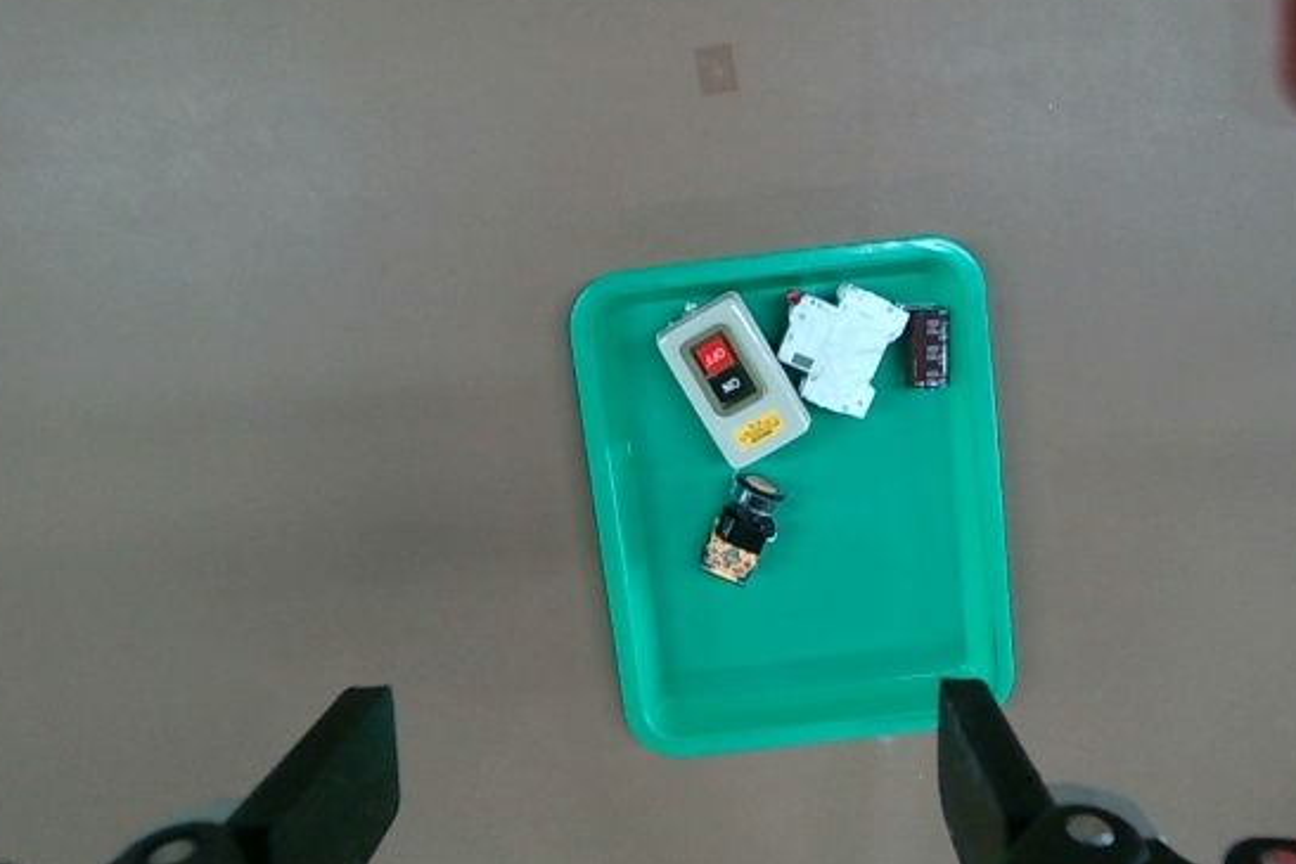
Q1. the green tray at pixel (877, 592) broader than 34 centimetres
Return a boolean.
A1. False

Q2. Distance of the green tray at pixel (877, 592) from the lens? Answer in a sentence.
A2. The green tray at pixel (877, 592) appears at a camera distance of 63.2 centimetres.

